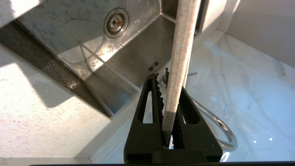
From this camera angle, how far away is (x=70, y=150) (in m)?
0.417

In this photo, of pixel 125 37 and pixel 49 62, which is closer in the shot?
pixel 49 62

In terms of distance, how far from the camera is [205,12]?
0.547 m

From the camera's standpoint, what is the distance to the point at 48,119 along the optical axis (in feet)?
0.949

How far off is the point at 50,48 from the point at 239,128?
0.680 metres

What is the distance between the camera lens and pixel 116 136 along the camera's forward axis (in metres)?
0.569

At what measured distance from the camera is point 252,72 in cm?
63.6

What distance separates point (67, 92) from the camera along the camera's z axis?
0.289m

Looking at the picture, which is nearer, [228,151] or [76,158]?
[228,151]

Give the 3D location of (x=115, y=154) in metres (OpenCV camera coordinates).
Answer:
(-0.122, 0.261, 0.547)

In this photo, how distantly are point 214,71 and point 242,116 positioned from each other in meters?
0.213

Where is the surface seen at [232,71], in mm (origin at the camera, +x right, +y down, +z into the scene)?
(372, -53, 647)

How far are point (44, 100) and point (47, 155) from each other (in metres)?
0.184

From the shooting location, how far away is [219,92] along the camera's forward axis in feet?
1.998

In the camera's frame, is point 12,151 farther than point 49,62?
No

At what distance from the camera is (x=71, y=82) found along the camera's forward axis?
39.3 centimetres

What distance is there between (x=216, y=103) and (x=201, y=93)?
2.70 inches

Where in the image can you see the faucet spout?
(221, 129)
